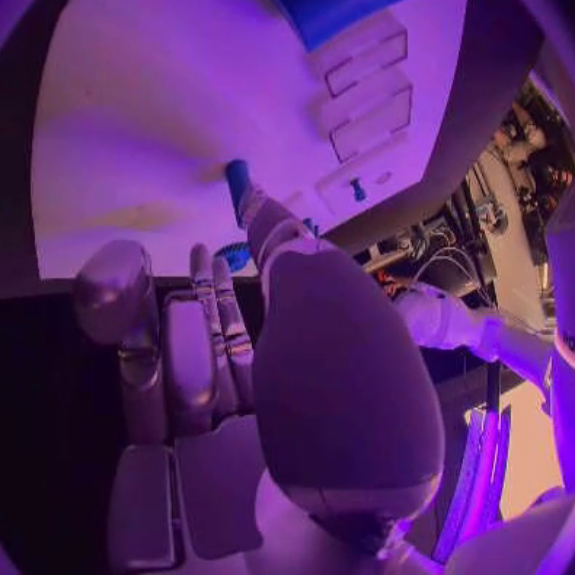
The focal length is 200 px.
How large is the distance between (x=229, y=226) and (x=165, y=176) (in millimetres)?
105

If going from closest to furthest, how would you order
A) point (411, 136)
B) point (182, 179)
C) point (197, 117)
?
point (197, 117)
point (182, 179)
point (411, 136)

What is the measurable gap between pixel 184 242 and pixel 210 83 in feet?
0.51

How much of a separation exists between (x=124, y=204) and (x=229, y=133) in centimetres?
9.2

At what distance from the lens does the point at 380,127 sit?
12.9 centimetres

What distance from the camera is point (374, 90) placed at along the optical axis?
99mm

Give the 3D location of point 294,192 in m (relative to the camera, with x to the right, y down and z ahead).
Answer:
(0.009, -0.084, 0.209)

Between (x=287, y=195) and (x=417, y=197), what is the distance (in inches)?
13.34

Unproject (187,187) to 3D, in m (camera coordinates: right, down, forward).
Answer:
(-0.080, -0.066, 0.138)

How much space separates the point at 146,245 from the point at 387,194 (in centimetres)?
35.6

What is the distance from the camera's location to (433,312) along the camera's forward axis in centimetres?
33.5

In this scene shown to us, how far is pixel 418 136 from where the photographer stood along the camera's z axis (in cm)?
17.4

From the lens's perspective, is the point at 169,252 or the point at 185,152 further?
the point at 169,252

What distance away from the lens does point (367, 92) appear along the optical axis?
10.0cm

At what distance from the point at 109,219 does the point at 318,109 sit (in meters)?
0.18

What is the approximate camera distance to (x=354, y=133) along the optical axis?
12.9cm

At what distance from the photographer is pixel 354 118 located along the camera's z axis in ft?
0.39

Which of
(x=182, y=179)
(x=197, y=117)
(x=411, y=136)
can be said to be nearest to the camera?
(x=197, y=117)

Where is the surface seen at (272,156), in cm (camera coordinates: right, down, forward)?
(-1.1, -8.7, 15.0)

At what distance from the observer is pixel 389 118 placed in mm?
121

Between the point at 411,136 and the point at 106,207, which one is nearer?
the point at 106,207

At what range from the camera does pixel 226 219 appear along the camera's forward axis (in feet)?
0.67
